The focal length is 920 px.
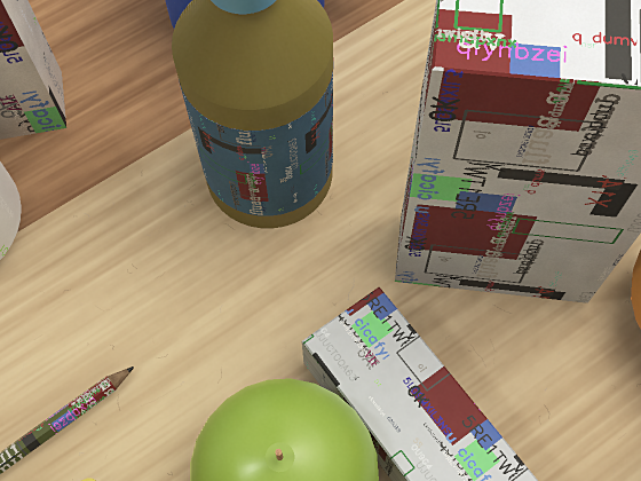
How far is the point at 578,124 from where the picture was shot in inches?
11.96

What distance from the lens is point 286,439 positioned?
13.81 inches

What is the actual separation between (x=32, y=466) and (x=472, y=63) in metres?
0.274

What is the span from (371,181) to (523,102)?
18.4 cm

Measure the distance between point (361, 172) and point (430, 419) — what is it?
14.5 cm

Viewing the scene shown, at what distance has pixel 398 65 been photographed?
0.504m

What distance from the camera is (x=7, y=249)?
0.455 meters

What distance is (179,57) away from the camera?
36.8 cm

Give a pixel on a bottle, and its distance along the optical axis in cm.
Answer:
(259, 92), 35.8 cm

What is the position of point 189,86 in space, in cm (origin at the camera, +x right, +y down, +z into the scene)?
(-5.3, -6.2, 36.6)

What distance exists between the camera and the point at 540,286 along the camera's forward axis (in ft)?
1.428

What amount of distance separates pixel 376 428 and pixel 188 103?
15.9 centimetres

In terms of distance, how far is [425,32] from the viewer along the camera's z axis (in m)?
0.513

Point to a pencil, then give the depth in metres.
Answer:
[32,439], 0.415 metres

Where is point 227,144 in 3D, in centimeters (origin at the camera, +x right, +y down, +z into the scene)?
(-4.0, -4.1, 39.2)

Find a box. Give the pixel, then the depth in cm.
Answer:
[556, 131], 30.9 cm

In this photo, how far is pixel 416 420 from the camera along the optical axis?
388 millimetres
